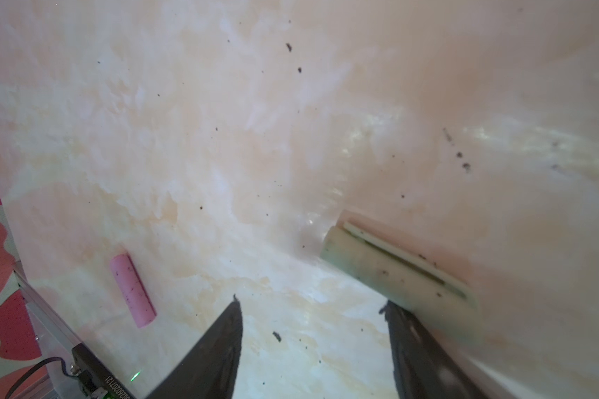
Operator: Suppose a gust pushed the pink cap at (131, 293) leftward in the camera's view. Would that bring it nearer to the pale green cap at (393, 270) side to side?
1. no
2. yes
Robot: 1
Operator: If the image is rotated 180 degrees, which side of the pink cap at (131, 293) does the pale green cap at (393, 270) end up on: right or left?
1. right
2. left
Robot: 2
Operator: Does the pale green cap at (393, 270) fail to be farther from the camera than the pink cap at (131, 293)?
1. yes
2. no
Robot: 1
